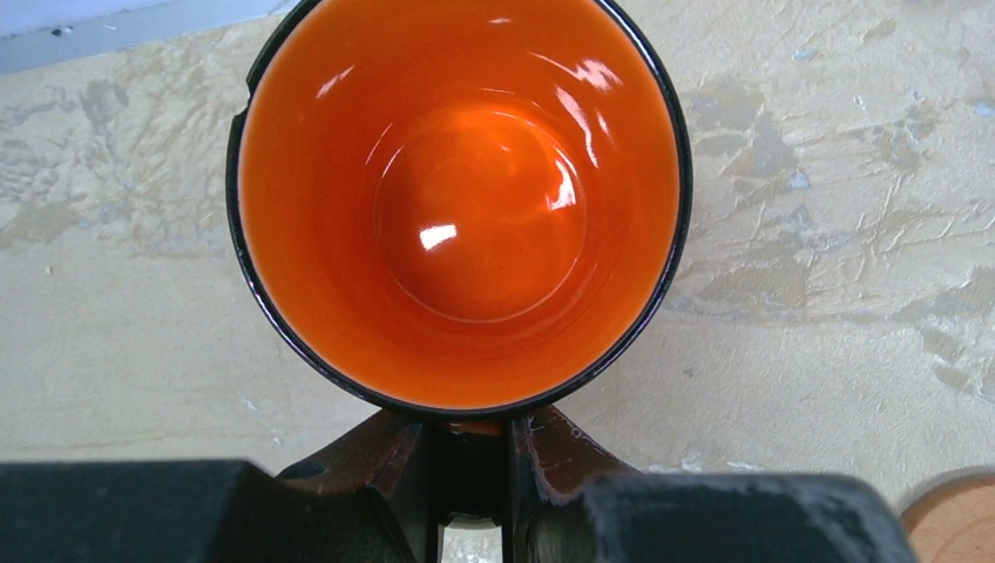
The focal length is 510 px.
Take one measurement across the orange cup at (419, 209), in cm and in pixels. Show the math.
True size ≈ 8.6 cm
Endpoints: (229, 209), (689, 209)
Size in pixels = 689 − 229 = 460 px
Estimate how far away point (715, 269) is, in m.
0.196
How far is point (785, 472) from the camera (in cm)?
18.4
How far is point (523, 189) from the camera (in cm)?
13.7
